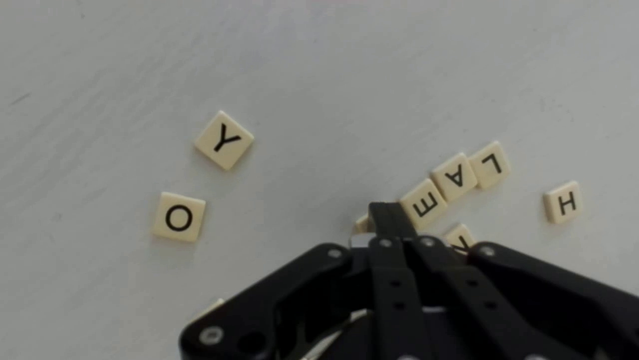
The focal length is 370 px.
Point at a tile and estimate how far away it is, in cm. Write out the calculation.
Pixel: (225, 140)
Edges: (206, 127), (241, 155)
Span in pixels = sqrt((241 - 206)**2 + (155 - 127)**2) = 45 px
True span ~ 1.8 cm
Depth = focal length * true span / span in pixels = 370 * 1.8 / 45 = 14.8 cm
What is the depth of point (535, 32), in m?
0.18
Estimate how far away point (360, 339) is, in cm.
8.6
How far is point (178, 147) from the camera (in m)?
0.15
